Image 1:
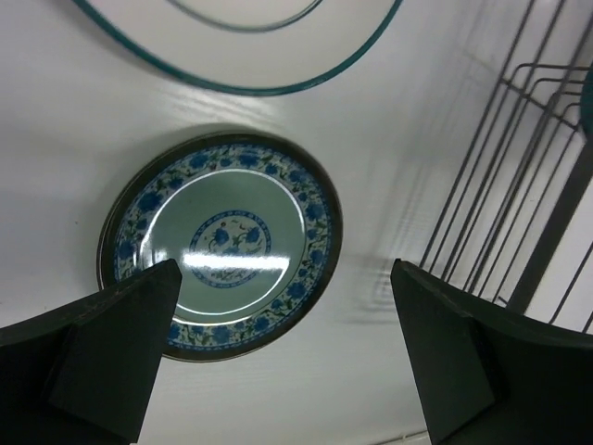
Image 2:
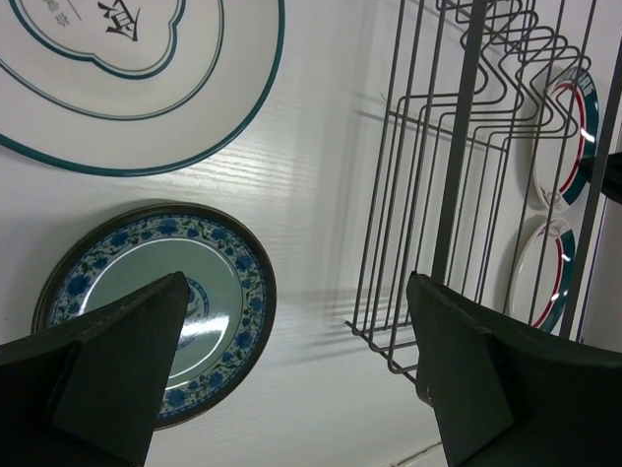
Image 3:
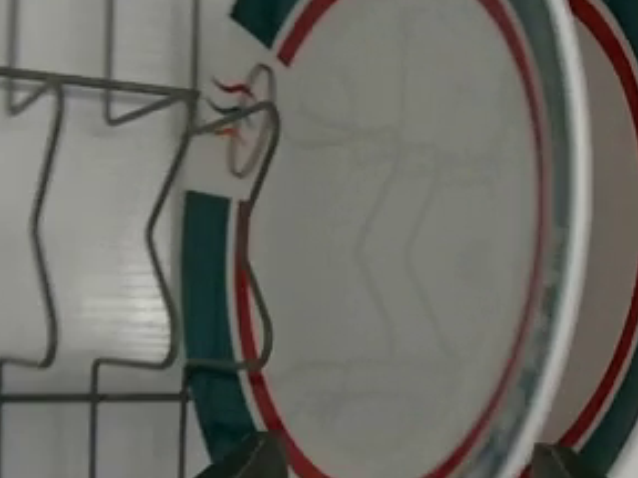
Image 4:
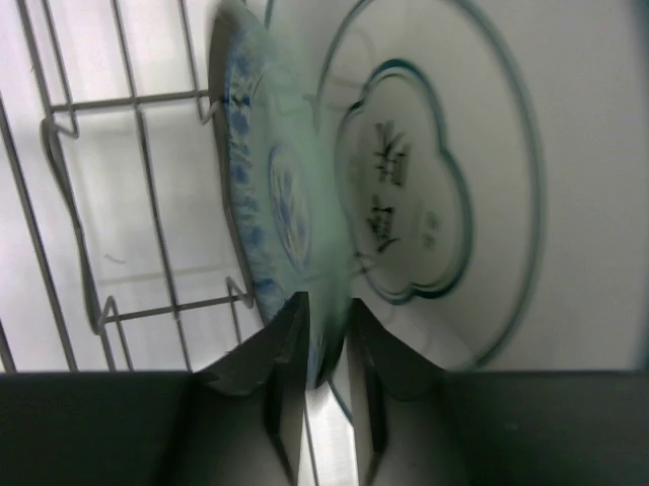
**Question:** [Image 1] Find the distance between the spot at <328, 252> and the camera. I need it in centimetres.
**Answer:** 25.6 centimetres

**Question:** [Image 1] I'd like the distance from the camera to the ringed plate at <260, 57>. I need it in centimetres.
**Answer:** 19.5 centimetres

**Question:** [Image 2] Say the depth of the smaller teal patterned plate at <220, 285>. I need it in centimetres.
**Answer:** 27.5 centimetres

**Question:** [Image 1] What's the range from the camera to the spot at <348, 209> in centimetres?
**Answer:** 26.6 centimetres

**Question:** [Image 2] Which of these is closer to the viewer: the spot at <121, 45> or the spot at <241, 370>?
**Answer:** the spot at <121, 45>

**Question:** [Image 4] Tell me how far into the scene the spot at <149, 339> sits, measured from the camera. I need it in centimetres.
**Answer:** 24.3 centimetres

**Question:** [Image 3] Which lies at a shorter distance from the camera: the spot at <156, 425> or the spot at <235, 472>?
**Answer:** the spot at <235, 472>

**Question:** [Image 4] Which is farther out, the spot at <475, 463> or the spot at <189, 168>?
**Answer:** the spot at <189, 168>

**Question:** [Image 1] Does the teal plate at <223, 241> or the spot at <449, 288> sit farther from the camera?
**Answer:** the teal plate at <223, 241>

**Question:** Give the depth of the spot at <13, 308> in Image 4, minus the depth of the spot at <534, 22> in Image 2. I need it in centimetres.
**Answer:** -23.1 centimetres

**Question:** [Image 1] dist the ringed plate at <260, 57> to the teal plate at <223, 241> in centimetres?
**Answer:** 10.8 centimetres

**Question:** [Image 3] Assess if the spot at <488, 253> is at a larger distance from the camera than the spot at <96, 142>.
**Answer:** no

